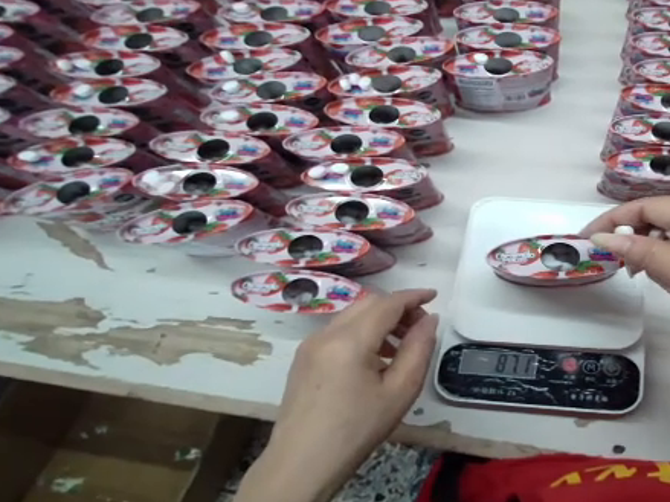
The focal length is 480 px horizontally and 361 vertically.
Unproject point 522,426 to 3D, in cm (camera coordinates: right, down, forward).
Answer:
(13.0, 16.9, 33.6)

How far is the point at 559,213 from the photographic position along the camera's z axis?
34.0 cm

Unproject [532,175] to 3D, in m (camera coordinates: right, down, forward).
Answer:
(0.162, -0.085, 0.383)

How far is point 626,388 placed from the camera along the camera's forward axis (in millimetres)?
295

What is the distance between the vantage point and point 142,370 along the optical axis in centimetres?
46.6

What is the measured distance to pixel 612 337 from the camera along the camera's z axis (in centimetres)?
29.7

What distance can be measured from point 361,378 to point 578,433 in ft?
0.597

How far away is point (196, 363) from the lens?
0.450 meters

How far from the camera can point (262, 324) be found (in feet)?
1.439

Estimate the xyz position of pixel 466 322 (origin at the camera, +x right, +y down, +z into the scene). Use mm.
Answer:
(90, 69, 342)

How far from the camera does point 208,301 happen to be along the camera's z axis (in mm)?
459

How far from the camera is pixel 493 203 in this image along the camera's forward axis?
0.359 m

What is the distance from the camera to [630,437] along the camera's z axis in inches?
12.06

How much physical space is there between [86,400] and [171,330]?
92.3cm

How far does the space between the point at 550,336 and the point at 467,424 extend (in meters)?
0.105
